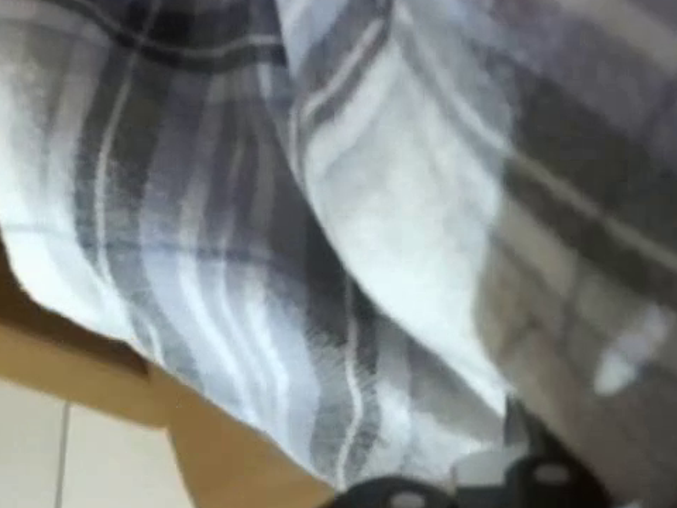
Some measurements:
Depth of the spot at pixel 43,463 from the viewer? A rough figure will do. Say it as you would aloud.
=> One hundred forty-eight centimetres.
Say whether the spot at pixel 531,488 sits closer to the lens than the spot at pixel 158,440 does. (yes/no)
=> Yes.
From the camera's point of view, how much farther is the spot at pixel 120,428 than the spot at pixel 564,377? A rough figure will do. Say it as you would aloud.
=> One hundred twenty-six centimetres.
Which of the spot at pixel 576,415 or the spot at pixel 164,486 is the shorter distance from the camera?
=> The spot at pixel 576,415.
